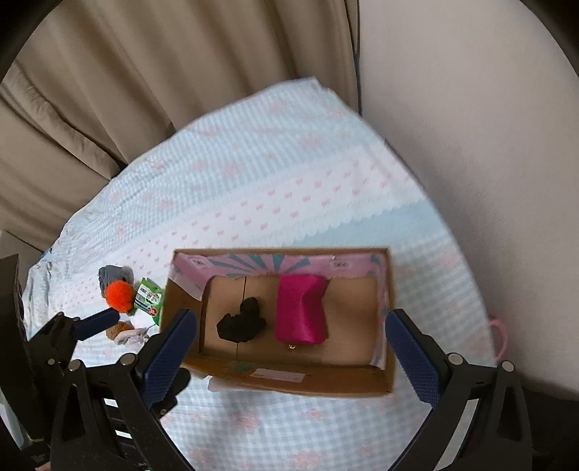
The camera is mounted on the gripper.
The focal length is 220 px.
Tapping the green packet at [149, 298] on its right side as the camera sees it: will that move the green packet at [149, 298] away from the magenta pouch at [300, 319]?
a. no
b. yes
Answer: b.
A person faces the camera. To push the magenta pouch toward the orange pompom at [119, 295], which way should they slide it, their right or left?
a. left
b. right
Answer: b.
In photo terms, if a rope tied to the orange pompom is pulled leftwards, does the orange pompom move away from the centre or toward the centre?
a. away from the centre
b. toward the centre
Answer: a.
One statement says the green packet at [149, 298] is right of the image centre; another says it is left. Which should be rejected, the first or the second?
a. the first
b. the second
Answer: a.
